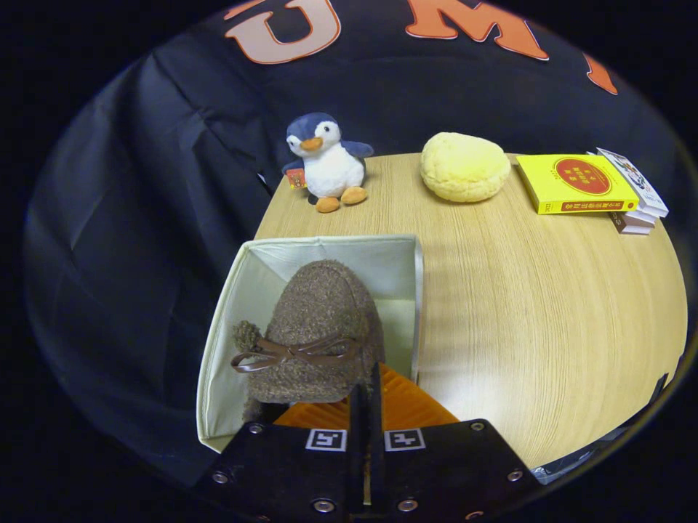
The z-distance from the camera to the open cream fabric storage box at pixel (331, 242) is 22.9 centimeters.
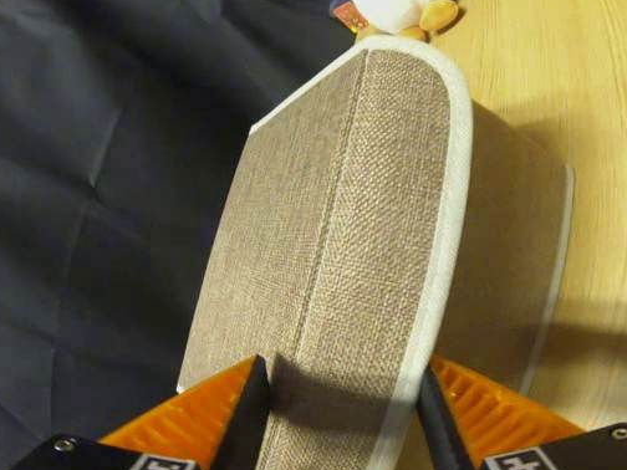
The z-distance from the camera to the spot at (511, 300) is 19.8 centimeters.
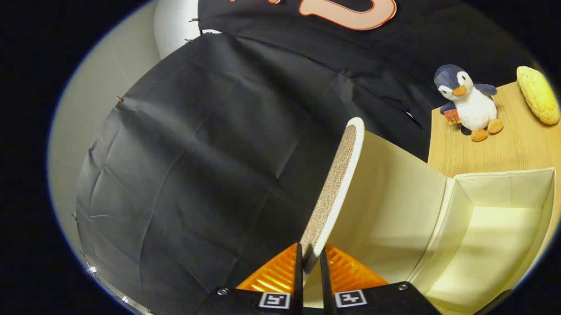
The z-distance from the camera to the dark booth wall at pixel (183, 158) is 63.6 centimeters.
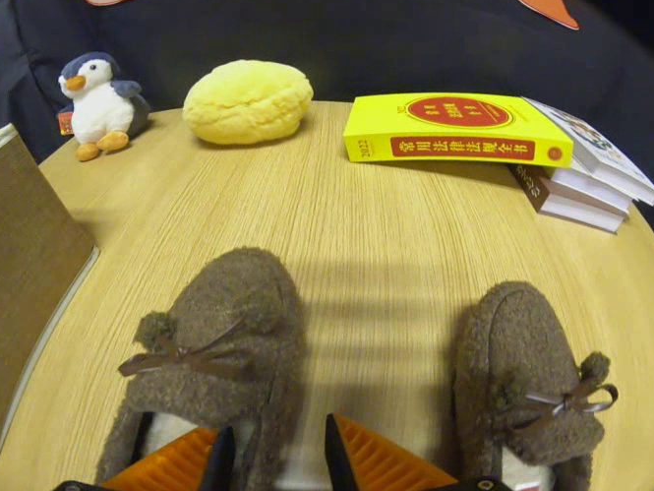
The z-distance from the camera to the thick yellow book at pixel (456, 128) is 31.8 centimeters.
